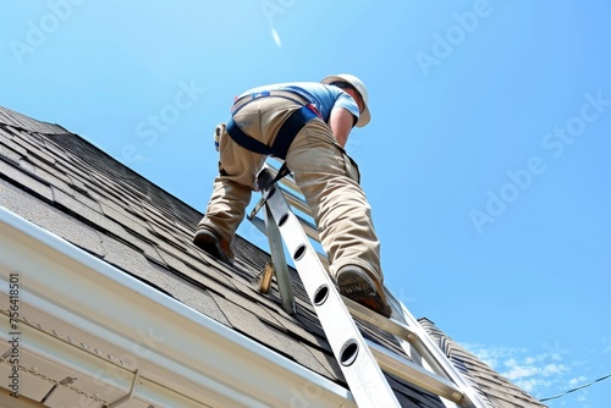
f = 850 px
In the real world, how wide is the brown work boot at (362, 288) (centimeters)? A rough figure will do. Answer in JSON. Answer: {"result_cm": 10}
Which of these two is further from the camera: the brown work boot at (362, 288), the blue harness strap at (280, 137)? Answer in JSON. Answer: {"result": "blue harness strap"}
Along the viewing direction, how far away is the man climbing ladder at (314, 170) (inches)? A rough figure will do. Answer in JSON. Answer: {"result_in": 133}
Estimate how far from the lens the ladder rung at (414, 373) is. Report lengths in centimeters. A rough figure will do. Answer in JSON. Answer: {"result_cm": 287}
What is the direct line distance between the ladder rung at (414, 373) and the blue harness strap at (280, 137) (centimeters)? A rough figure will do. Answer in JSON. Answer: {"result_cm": 123}
